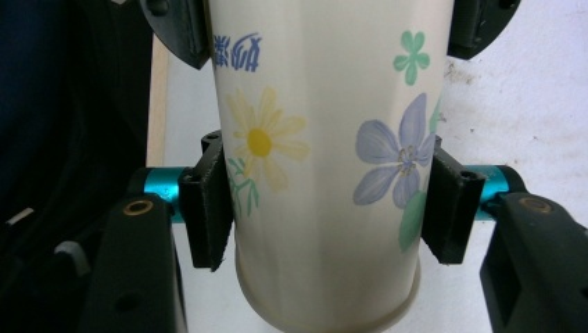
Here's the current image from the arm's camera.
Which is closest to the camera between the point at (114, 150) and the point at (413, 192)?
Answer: The point at (413, 192)
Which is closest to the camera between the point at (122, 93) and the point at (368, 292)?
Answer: The point at (368, 292)
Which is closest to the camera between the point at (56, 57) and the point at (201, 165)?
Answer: The point at (201, 165)
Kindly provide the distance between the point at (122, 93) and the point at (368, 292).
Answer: 29.5 cm
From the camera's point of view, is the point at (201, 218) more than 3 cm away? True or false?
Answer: True
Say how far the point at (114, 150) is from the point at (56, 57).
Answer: 8.5 cm
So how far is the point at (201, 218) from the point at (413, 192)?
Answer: 4.5 cm
